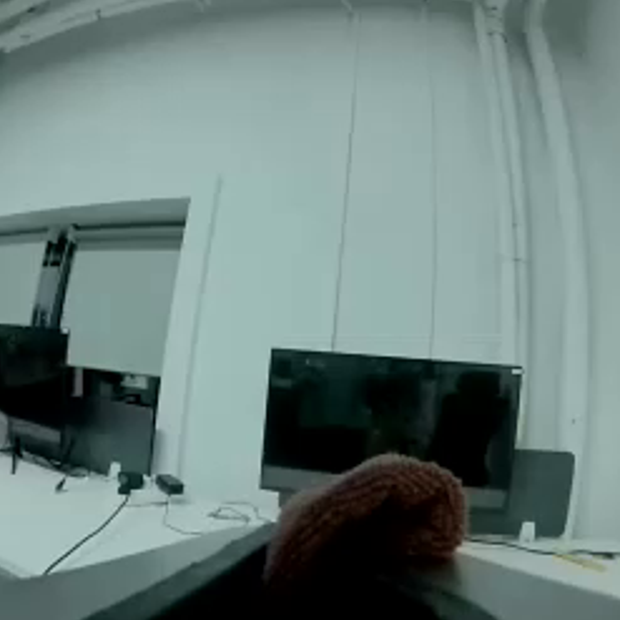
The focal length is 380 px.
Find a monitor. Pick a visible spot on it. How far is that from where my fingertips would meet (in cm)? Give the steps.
Where the fingertips would meet: at (278, 519), depth ≈ 10.7 cm
Monitor: at (392, 420), depth ≈ 88.0 cm
Forward = object depth − fingertip depth = 88.0 − 10.7 = 77.3 cm
Right of the fingertips ≈ 22.2 cm
Down from the fingertips ≈ 13.7 cm
Distance = √(forward² + right² + down²) = √(77.3² + 22.2² + 13.7²) = 81.6 cm
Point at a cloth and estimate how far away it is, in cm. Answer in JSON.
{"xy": [365, 515], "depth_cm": 8.7}
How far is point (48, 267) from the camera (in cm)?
160.3
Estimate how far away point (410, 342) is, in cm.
114.7
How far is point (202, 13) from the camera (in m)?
1.54
